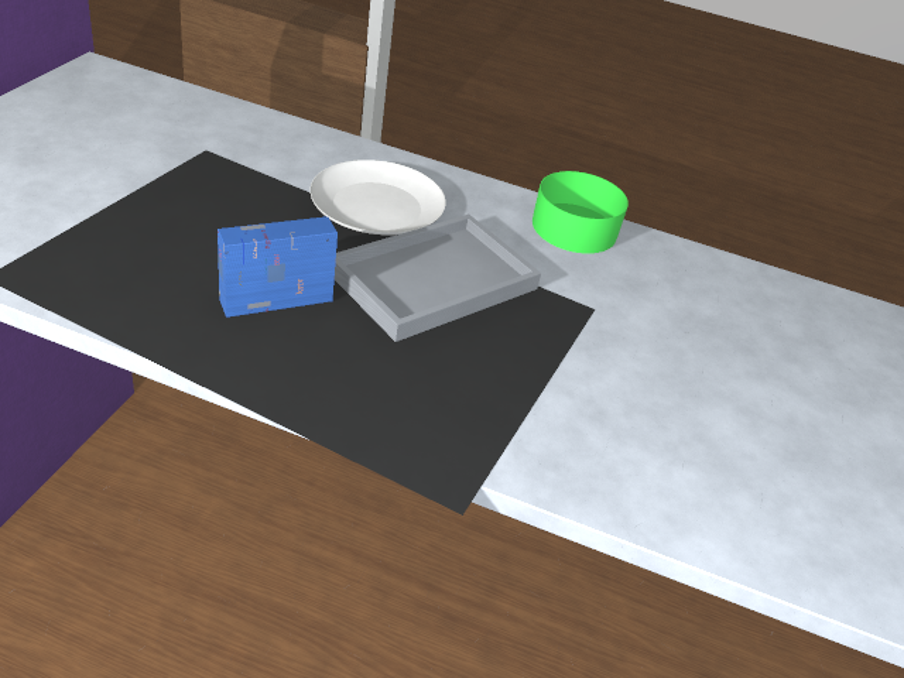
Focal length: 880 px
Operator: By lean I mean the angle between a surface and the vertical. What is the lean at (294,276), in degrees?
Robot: 0°.
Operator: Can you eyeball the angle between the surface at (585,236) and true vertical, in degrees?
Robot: 1°.
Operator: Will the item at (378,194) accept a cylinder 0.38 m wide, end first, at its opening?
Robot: Nope.
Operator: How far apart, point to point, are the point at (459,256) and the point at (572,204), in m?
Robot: 0.27 m.
